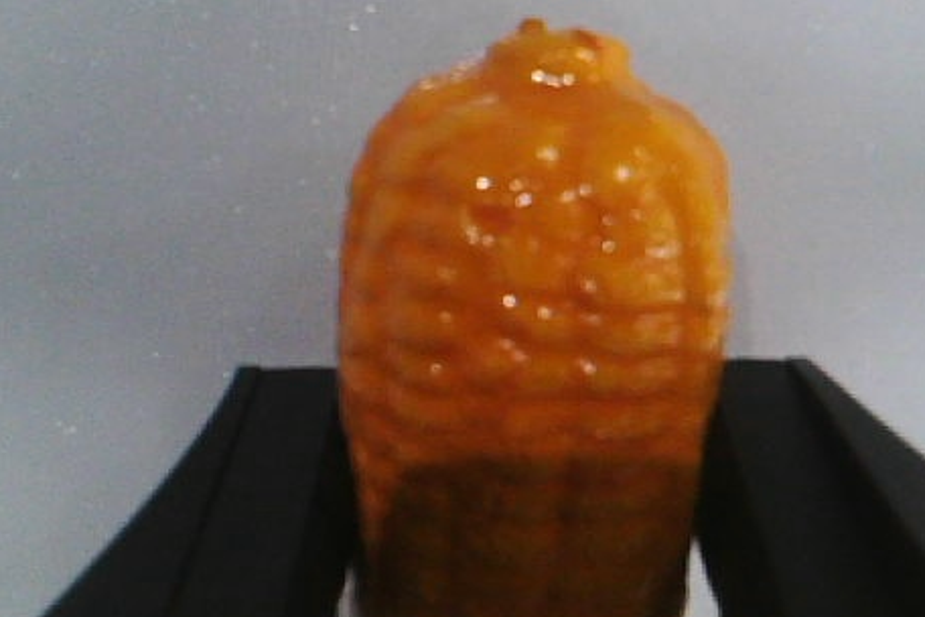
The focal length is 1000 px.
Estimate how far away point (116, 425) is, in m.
0.143
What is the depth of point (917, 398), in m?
0.141
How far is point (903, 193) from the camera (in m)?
0.137
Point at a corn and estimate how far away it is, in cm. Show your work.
Location: (536, 275)
Edges: (341, 350), (721, 350)
Size in pixels = 721 - 341 = 380 px
True size: about 3.7 cm
Distance = focal length * true size / size in pixels = 1000 * 3.7 / 380 = 9.7 cm
